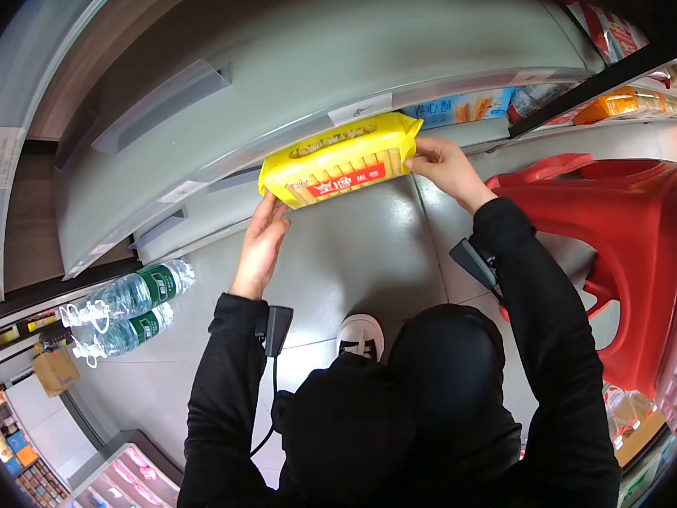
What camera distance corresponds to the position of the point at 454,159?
0.903 feet

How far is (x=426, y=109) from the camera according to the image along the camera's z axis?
0.337 meters

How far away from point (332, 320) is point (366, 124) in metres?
0.451

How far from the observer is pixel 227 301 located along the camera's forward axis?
0.298 meters

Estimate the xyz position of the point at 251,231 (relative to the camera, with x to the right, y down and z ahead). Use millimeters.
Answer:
(-112, -28, 321)

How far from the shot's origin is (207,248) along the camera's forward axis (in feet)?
2.108

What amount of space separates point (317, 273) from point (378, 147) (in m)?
0.356

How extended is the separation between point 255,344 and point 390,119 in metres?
0.336

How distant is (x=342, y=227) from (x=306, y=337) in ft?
0.942

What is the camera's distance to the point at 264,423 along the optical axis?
10.68 inches

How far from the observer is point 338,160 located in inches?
12.23

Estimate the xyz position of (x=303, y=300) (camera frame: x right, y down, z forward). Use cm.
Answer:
(-8.2, 10.9, 60.2)

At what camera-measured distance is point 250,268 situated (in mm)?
308

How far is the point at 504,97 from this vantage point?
1.010ft

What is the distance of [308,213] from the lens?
1.830 ft

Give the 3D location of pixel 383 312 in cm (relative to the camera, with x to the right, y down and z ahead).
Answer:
(10.6, 13.9, 59.8)
